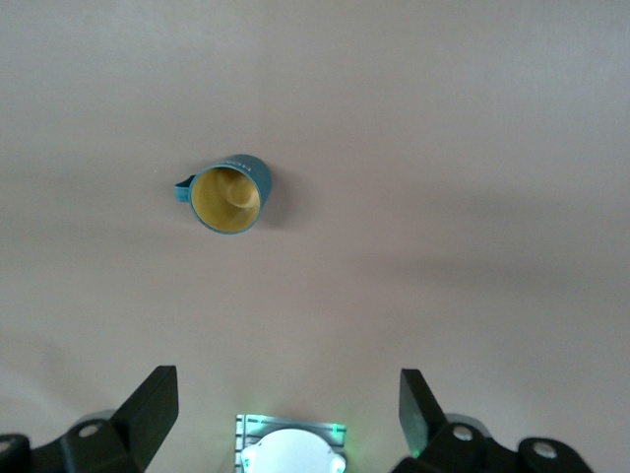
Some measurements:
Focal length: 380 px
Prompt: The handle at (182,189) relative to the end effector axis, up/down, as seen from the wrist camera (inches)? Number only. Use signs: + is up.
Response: 3.3

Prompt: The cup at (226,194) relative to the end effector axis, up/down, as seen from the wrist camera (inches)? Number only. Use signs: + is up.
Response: 3.0

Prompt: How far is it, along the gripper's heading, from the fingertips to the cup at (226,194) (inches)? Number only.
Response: 14.7

